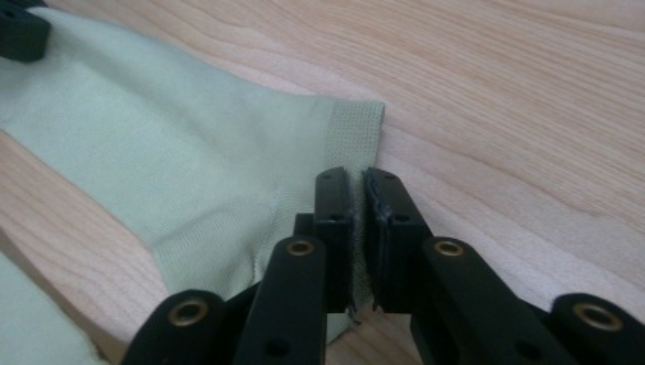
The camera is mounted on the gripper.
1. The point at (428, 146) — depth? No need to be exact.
Somewhere near 5 inches.
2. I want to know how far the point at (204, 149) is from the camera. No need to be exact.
I'd estimate 4 inches.
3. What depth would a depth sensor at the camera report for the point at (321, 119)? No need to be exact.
It's about 4 inches away.
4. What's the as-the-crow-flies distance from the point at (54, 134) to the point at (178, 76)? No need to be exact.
Around 2 inches, point to point.
